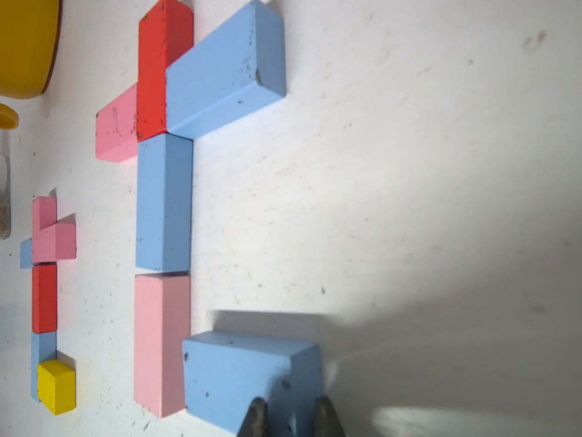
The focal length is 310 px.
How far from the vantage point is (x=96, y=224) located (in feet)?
0.783

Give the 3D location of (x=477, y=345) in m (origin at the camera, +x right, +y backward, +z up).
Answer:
(0.044, -0.073, -0.028)

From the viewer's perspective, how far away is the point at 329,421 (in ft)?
0.260

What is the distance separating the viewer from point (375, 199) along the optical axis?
0.296ft

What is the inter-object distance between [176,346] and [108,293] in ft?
0.355

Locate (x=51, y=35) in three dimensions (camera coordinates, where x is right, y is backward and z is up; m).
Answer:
(-0.240, -0.319, 0.170)

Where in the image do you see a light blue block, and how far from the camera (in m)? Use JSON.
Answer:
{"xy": [234, 380], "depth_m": 0.104}

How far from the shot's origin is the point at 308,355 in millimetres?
96

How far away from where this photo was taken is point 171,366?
0.141 metres

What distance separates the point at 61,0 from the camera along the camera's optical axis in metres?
0.327

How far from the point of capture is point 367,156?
92mm

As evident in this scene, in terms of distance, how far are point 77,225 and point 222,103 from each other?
223mm

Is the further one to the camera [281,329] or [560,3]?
[281,329]

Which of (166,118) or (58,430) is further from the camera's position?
(58,430)

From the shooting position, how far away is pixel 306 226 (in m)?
0.106

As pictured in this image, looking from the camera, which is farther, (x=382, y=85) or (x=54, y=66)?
(x=54, y=66)

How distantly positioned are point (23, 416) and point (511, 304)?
557 mm

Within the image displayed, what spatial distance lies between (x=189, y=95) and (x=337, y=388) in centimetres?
11.8
